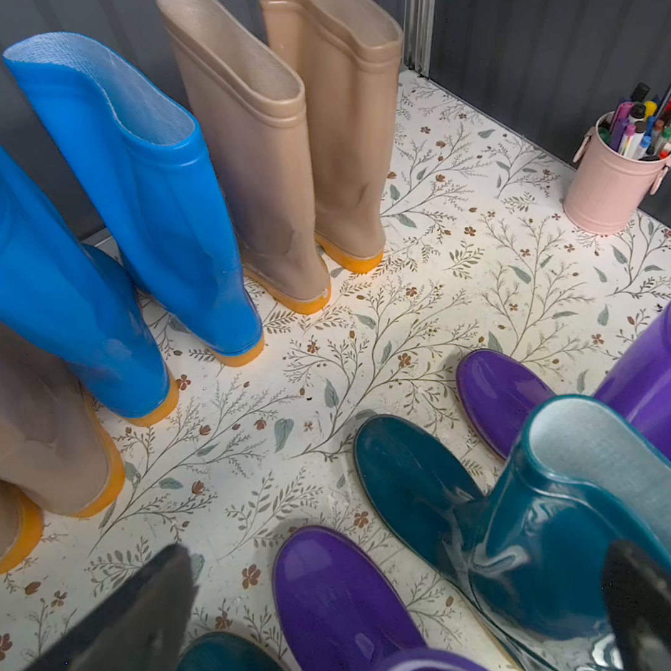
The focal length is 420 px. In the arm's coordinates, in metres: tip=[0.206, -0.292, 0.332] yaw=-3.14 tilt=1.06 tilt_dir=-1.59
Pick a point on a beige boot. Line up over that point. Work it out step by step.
Beige boot: at (242, 87)
Where the gripper would land: (381, 603)
Offset right in the image ≈ -0.098 m
Offset up in the image ≈ 0.261 m
Image right, in the arm's axes = (cos(yaw), sin(yaw)) = (cos(-3.14), sin(-3.14)) = (-1.000, -0.002)
Image up, in the arm's axes = (-sin(yaw), cos(yaw)) = (0.002, -1.000)
Move = offset right × image right + offset up × image up = -0.098 × (-1.000, -0.002) + 0.261 × (0.002, -1.000) = (0.099, -0.261) m
Target = tip + move = (0.206, -0.292) + (0.099, -0.261) = (0.305, -0.553) m
Distance to move = √(0.099² + (-0.261)²) = 0.279 m
Lined up already (within 0.02 m)? 0.279 ≥ 0.02, so no
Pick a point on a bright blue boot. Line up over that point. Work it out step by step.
Bright blue boot: at (125, 134)
Where the gripper would land: (381, 603)
Offset right in the image ≈ -0.153 m
Offset up in the image ≈ 0.207 m
Image right, in the arm's axes = (cos(yaw), sin(yaw)) = (cos(-3.14), sin(-3.14)) = (-1.000, -0.002)
Image up, in the arm's axes = (-sin(yaw), cos(yaw)) = (0.002, -1.000)
Move = offset right × image right + offset up × image up = -0.153 × (-1.000, -0.002) + 0.207 × (0.002, -1.000) = (0.153, -0.207) m
Target = tip + move = (0.206, -0.292) + (0.153, -0.207) = (0.359, -0.499) m
Distance to move = √(0.153² + (-0.207)²) = 0.257 m
Lined up already (within 0.02 m)? 0.257 ≥ 0.02, so no
